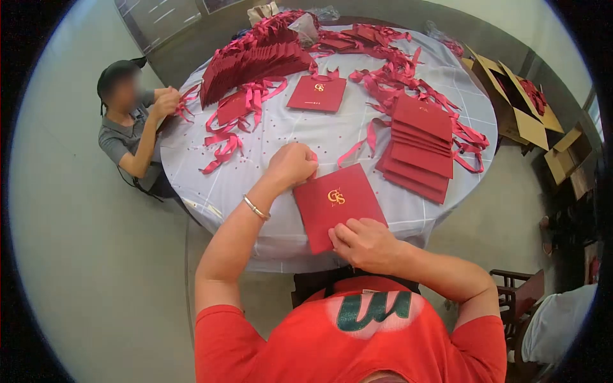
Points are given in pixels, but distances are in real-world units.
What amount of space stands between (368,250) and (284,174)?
0.563ft

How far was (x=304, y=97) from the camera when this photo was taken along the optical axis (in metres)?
0.490

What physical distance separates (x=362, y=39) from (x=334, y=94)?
15.25 inches

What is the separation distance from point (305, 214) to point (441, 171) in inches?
10.97

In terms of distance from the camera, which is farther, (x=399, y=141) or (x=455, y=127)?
(x=455, y=127)

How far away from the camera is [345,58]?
0.591 meters

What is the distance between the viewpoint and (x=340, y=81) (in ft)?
1.634

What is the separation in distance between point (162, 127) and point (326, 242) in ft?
2.117

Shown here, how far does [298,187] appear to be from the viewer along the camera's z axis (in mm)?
389

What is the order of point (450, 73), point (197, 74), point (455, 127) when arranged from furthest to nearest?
1. point (197, 74)
2. point (450, 73)
3. point (455, 127)

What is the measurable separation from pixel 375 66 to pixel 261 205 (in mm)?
583

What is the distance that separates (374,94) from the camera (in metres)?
0.473

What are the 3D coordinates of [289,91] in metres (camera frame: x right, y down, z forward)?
(-0.066, -0.307, 0.530)

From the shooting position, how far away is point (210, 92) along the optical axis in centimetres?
54.7

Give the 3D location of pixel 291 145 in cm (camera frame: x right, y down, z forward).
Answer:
(-3.4, -8.5, 33.7)

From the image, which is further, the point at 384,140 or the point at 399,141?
the point at 384,140

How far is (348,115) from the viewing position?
1.511ft

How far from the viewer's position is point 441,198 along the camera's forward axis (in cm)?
33.4

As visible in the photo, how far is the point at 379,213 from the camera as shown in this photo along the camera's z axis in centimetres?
33.0

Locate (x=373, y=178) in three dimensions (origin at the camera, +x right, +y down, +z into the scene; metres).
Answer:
(0.124, -0.030, 0.380)

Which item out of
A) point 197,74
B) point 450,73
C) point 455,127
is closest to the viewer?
point 455,127

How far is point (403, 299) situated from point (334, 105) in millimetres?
461
